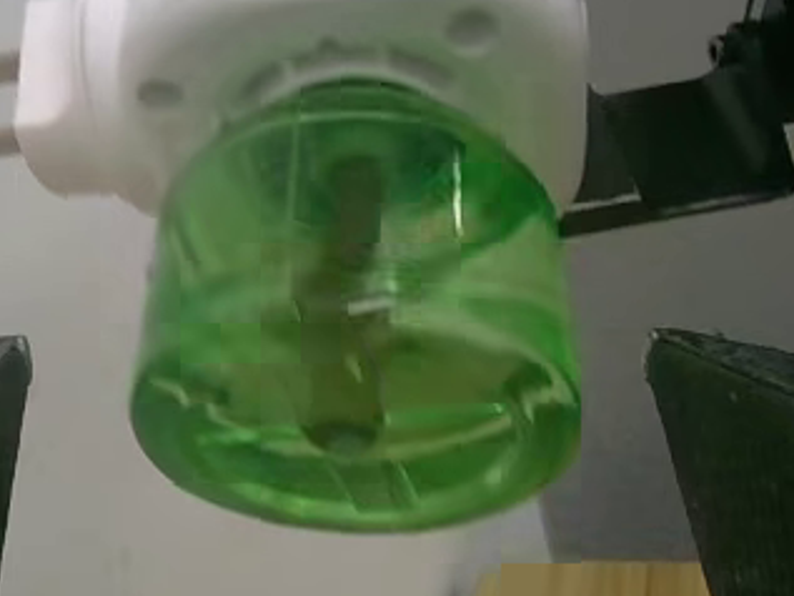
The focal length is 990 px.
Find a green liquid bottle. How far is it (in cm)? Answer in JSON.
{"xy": [356, 364], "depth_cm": 8.7}
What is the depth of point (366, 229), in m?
0.087
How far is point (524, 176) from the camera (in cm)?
9.5
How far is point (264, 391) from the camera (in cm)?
9.1
